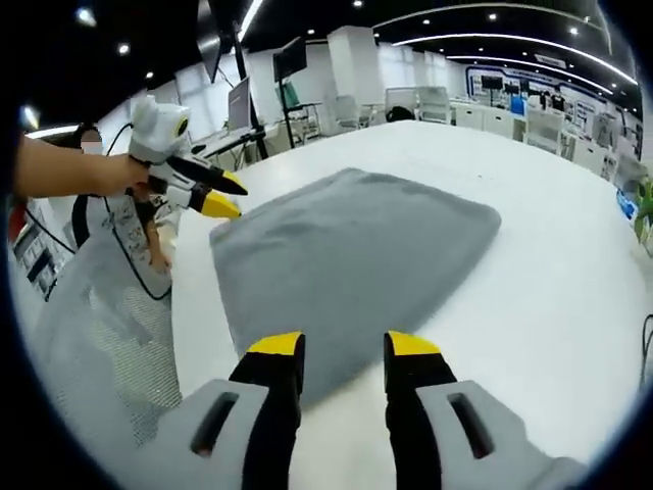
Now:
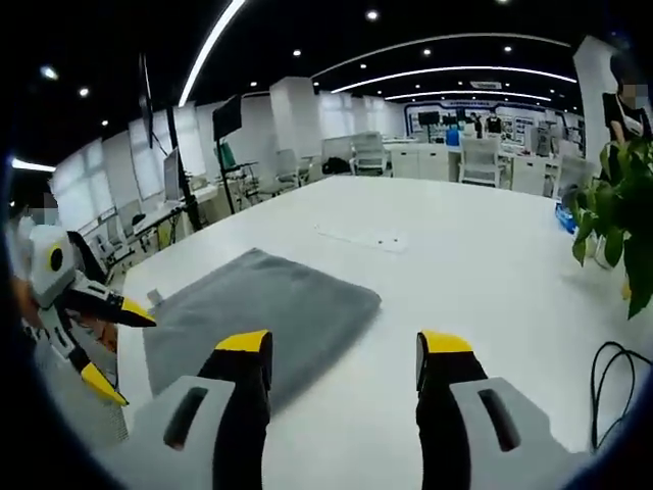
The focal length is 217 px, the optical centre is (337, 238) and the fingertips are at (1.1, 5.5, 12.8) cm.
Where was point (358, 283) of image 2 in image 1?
[479, 202]
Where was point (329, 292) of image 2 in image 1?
[450, 207]
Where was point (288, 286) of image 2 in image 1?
[401, 199]
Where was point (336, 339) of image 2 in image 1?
[469, 252]
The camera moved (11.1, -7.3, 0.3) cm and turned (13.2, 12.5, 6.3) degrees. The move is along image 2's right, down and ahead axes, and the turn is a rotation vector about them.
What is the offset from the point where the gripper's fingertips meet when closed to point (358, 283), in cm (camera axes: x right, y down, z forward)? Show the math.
In image 1: (479, 202)
Lens distortion: too large to triangulate
Depth by eye ≈ 34.5 cm
Right of the camera = (x − centre x) × depth / focal length = (358 − 337) × 34.5 / 217 = 3.3 cm
Down from the camera = (y − centre y) × depth / focal length = (283 − 238) × 34.5 / 217 = 7.2 cm
Offset = (right, down, depth) − fingertips = (3.3, 7.2, 34.5) − (1.1, 5.5, 12.8) = (2.2, 1.7, 21.7) cm
Is that point where the fingertips would close? no
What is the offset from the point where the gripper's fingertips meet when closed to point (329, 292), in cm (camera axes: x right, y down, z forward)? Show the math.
In image 1: (450, 207)
Lens distortion: too large to triangulate
Depth by eye ≈ 33.4 cm
Right of the camera = (x − centre x) × depth / focal length = (329 − 337) × 33.4 / 217 = -1.2 cm
Down from the camera = (y − centre y) × depth / focal length = (292 − 238) × 33.4 / 217 = 8.3 cm
Offset = (right, down, depth) − fingertips = (-1.2, 8.3, 33.4) − (1.1, 5.5, 12.8) = (-2.3, 2.8, 20.6) cm
Is that point where the fingertips would close? no
